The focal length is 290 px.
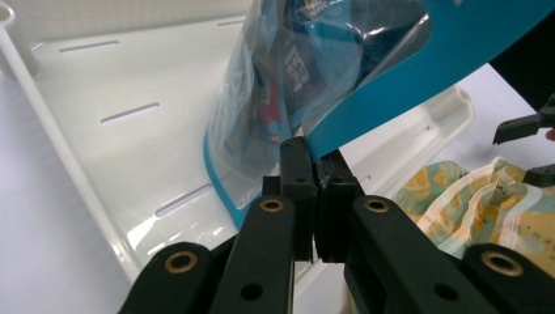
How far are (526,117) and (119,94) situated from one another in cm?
35.1

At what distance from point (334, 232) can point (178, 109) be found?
144mm

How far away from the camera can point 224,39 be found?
0.765 ft

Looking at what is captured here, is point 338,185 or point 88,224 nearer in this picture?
point 338,185

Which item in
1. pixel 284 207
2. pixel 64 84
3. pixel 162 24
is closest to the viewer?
pixel 284 207

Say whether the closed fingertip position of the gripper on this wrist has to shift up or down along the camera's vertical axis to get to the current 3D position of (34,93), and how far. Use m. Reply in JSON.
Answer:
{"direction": "up", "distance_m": 0.029}

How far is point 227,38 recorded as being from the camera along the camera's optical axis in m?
0.23

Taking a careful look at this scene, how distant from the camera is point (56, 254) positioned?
0.13 m

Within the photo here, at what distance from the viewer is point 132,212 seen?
149mm

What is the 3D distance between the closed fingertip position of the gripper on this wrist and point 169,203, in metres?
0.09

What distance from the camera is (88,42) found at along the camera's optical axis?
181 mm

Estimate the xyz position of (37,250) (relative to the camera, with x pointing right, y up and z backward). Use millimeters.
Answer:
(-110, -43, -129)

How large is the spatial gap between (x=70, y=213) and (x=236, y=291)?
5.18 inches

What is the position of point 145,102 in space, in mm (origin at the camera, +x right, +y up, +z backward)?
(-84, 35, -180)

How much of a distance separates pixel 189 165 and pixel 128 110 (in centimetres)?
4.9

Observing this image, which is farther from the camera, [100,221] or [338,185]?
[100,221]

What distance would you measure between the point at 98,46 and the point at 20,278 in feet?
0.46

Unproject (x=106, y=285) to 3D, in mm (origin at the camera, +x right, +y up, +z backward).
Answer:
(-80, -61, -133)

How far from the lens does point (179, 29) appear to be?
219 mm

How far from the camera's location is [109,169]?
0.504 feet

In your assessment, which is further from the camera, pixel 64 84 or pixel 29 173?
pixel 64 84

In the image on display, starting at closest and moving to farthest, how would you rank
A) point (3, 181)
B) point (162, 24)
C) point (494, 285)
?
point (494, 285)
point (3, 181)
point (162, 24)

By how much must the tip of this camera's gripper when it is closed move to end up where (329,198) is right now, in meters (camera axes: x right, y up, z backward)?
(0.005, -0.010, 0.032)

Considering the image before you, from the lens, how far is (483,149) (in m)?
0.32

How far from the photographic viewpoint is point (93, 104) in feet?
0.55

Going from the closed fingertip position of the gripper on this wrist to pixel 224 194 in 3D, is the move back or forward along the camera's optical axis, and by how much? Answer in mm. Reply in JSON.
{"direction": "forward", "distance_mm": 58}

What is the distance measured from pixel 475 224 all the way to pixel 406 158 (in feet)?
0.26
